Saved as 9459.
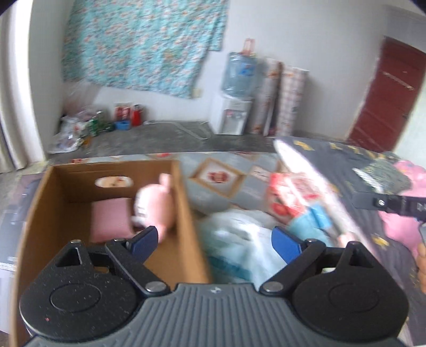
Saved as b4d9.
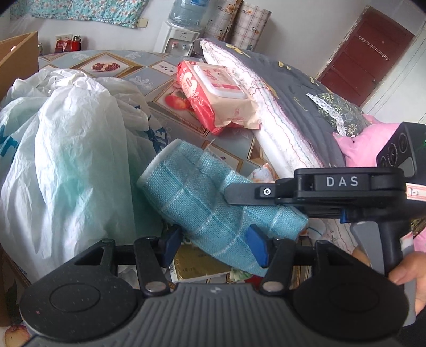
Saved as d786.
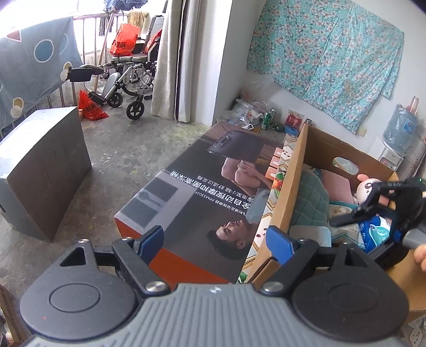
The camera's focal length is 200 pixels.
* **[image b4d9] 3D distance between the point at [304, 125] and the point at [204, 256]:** 349 millimetres
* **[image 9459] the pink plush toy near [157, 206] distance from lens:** 346 millimetres
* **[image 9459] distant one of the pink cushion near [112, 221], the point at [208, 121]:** The point at [208, 121]
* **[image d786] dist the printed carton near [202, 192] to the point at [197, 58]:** 1216 millimetres
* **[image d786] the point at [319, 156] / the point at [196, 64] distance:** 1200 millimetres
